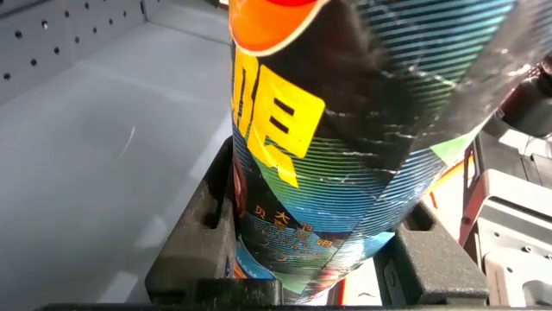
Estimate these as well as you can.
[request] Work out whether point (146, 149) or point (192, 117) is the more distant one.
[reply] Point (192, 117)
[request] Depth check: which is nearer the camera, point (194, 146) or point (512, 199)?
[reply] Point (194, 146)
[request] Verify: point (91, 263) has smaller depth from the camera than point (501, 193).
[reply] Yes
[request] 20 centimetres — is point (132, 39) closer than that to the camera?
[reply] No
